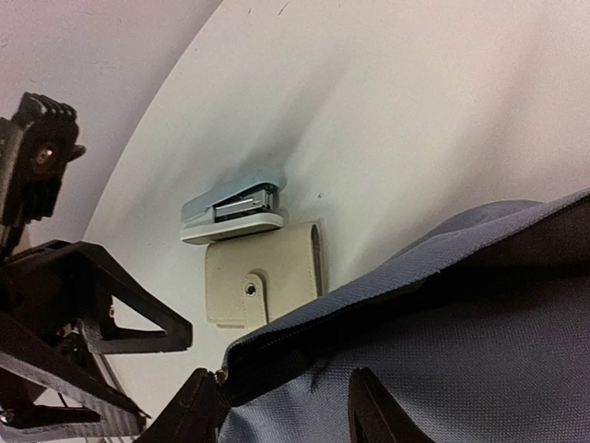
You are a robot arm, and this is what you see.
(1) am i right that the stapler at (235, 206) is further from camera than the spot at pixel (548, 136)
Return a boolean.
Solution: true
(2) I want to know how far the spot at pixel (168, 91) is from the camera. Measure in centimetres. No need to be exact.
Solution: Roughly 42cm.
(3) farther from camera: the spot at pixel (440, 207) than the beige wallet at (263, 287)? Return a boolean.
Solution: false
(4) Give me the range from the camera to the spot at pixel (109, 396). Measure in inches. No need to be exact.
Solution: Depth: 3in.
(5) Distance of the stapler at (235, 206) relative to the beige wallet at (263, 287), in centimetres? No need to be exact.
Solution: My estimate is 7cm.
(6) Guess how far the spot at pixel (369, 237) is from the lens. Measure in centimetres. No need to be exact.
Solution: Close to 23cm.
